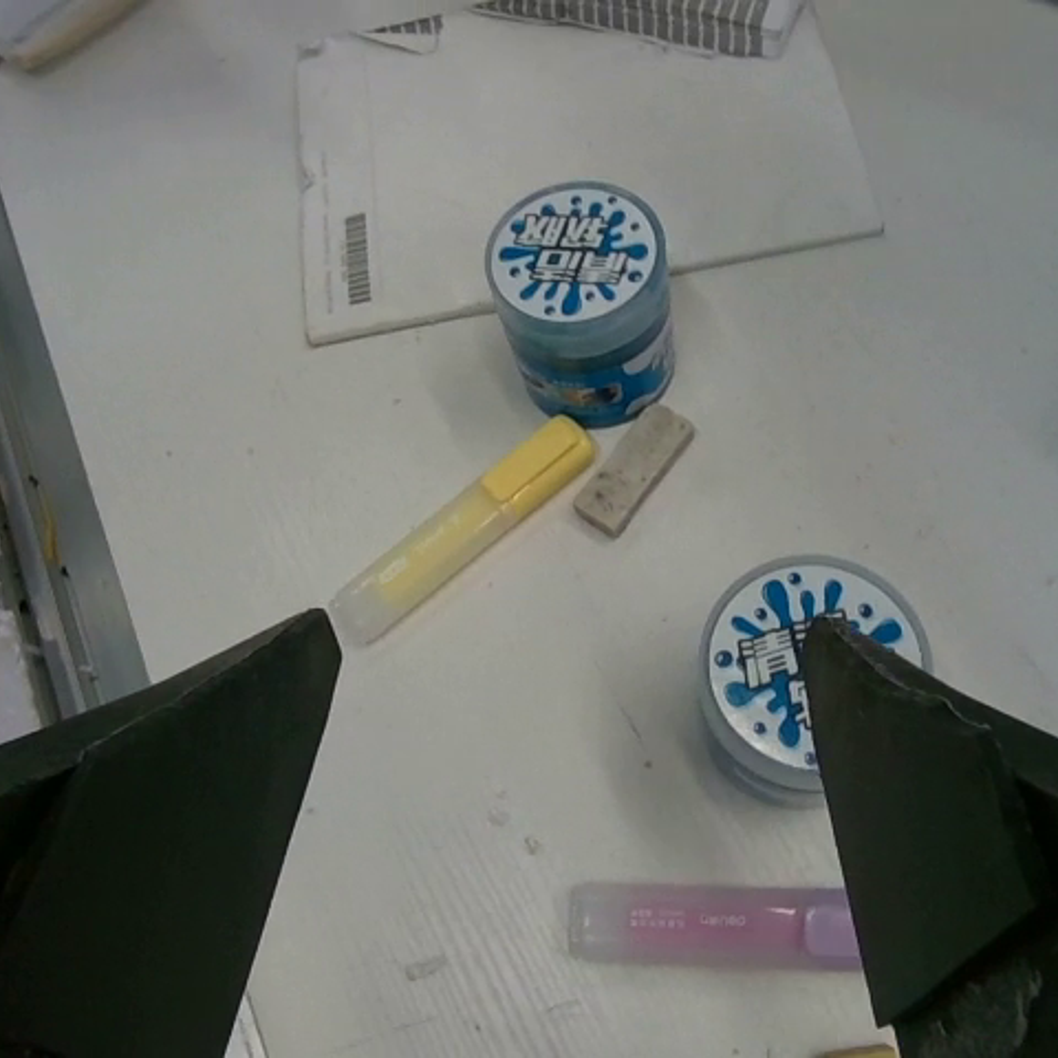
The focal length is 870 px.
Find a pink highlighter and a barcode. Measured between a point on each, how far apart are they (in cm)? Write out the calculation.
Pink highlighter: at (620, 924), depth ≈ 28.1 cm
Barcode: at (355, 225), depth ≈ 40.2 cm
Difference across the image ≈ 29.9 cm
Depth difference = 40.2 - 28.1 = 12.1 cm
Distance = √(difference across the image² + depth difference²) = √(29.9² + 12.1²) = 32.3 cm
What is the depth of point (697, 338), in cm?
36.4
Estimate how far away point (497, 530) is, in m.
0.33
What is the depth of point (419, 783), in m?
0.31
